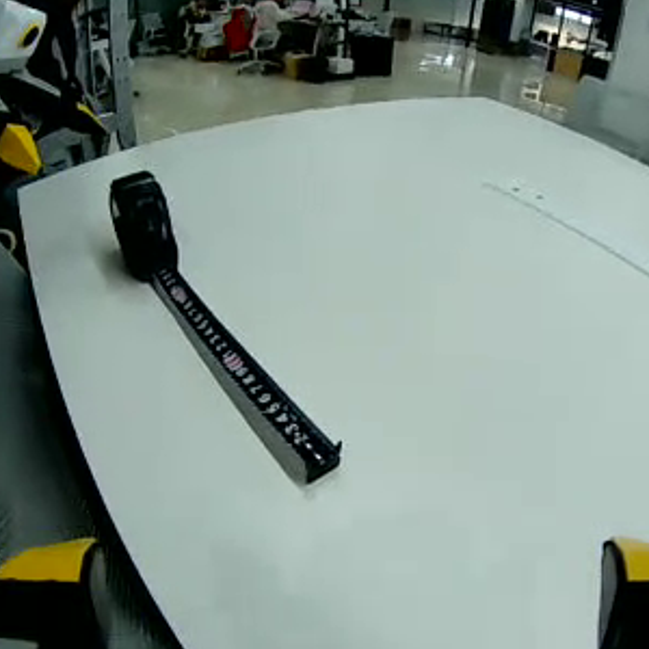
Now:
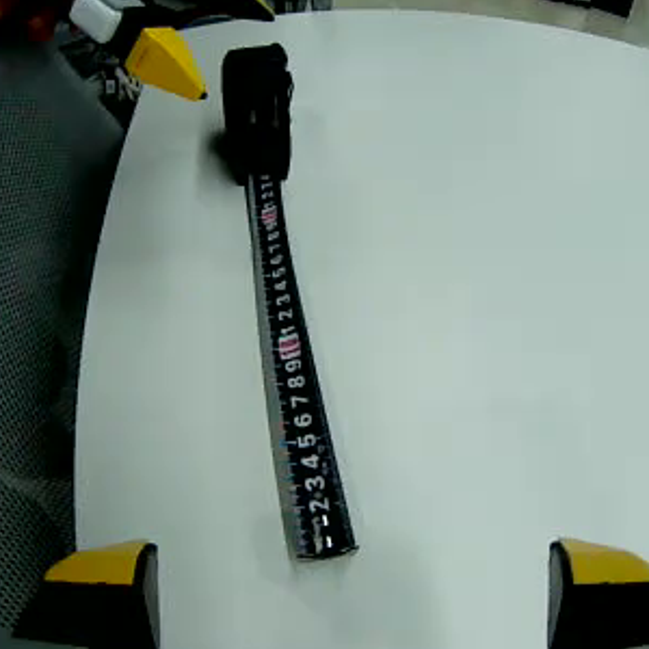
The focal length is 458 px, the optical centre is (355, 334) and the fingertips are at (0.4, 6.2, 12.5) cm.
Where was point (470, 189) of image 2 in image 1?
[310, 244]
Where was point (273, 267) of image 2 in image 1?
[197, 322]
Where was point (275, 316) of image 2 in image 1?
[214, 349]
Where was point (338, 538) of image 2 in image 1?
[325, 452]
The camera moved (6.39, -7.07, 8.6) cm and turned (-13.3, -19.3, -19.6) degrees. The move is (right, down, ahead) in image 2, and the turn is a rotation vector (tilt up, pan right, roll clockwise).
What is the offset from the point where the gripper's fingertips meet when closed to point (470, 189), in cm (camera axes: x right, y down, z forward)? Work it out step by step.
In image 1: (310, 244)
Lens distortion: too large to triangulate
Depth by eye ≈ 31.9 cm
Right of the camera ≈ 8.5 cm
Down from the camera ≈ -10.8 cm
From the fingertips = (right, down, depth) − fingertips = (8.5, -10.8, 31.9) − (0.4, 6.2, 12.5) = (8.1, -17.0, 19.4) cm
Would the fingertips close on that exact spot? no
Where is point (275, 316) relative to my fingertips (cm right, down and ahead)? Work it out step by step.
In image 1: (214, 349)
Lens distortion: small
Corrected for the turn = (214, 349) rotated by (13.3, 19.3, 19.6) degrees = (390, 222)
Shift in x = 390 − 275 = 115 px
Pixels from centre = 390 − 355 = 35 px
Depth = (focal length × move right − pixels from centre × move ahead) / shift = (458 × 6.39 − 35 × 8.6) / 115 = (2926.62 − 301) / 115 = 2625.62 / 115 = 22.8 cm
Right of the camera = (x − centre x) × depth / focal length = (275 − 355) × 22.8 / 458 = -4.0 cm
Down from the camera = (y − centre y) × depth / focal length = (316 − 334) × 22.8 / 458 = -0.9 cm
From the fingertips = (right, down, depth) − fingertips = (-4.0, -0.9, 22.8) − (0.4, 6.2, 12.5) = (-4.4, -7.1, 10.3) cm
Would the fingertips close on that exact spot? no
